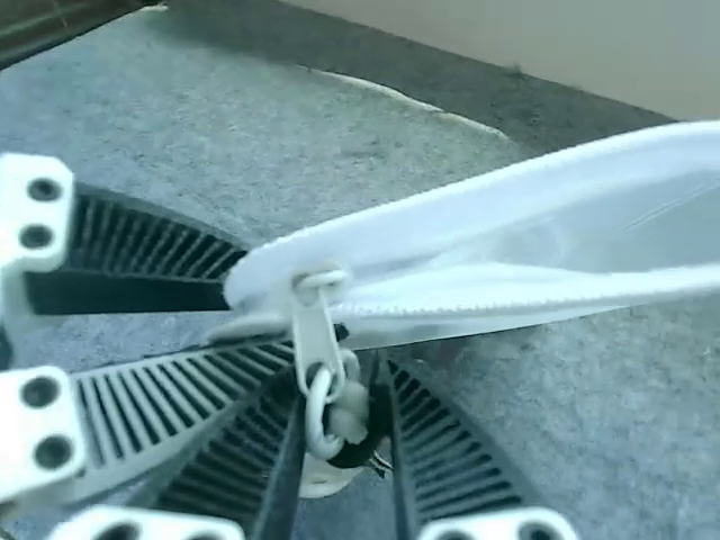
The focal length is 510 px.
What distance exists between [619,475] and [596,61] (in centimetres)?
34.0

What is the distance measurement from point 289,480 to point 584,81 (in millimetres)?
451

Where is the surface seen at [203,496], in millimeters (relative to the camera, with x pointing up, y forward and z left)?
(-35, 79, 26)

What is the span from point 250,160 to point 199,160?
0.038 metres

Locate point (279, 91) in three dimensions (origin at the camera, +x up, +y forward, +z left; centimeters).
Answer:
(14.8, 42.1, 7.8)

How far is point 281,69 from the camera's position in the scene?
1.448 ft

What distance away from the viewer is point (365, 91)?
1.361ft

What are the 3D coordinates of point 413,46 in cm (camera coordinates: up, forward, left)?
(19.9, 45.1, -3.6)

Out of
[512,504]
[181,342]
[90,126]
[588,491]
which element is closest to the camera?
[512,504]

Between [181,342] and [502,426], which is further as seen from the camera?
[181,342]

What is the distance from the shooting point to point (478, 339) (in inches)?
10.83

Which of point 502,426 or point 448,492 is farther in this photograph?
point 502,426

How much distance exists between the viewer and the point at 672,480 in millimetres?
226

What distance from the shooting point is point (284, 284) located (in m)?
0.117

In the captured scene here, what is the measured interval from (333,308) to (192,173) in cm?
28.8

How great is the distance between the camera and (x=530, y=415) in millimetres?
249

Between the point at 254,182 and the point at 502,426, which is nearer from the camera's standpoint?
the point at 502,426

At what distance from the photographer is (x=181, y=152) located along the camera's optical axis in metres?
0.382

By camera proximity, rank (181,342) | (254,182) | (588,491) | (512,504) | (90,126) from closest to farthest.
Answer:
1. (512,504)
2. (588,491)
3. (181,342)
4. (254,182)
5. (90,126)

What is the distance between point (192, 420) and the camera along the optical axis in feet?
0.357

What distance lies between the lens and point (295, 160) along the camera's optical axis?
14.54 inches

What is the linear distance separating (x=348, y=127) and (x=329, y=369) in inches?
12.05

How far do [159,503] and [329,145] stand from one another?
1.073 feet
